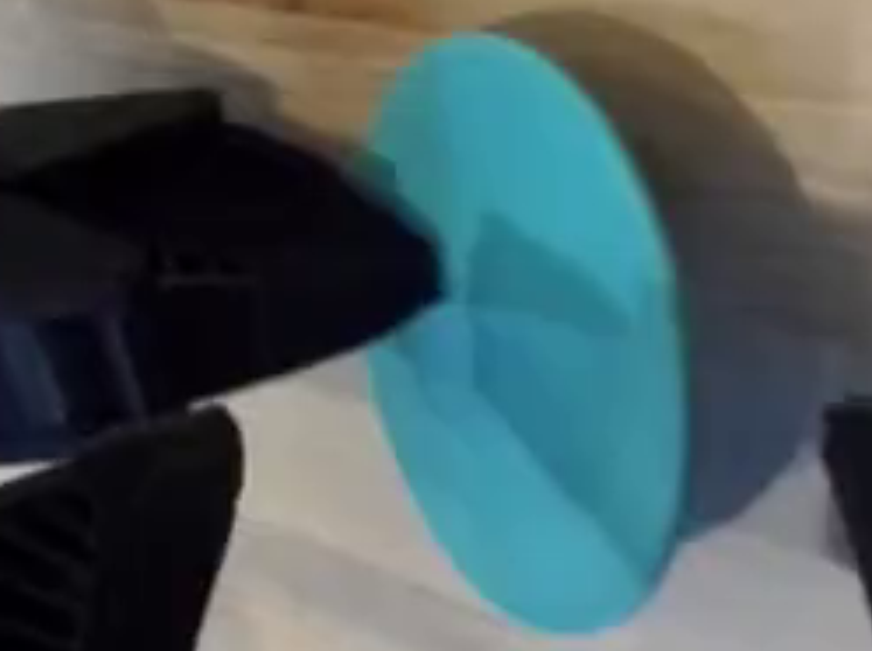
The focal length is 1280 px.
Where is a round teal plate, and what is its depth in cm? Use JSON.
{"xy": [527, 376], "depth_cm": 24.3}
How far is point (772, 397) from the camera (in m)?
0.245
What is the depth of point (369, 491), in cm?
32.0
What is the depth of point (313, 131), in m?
0.288
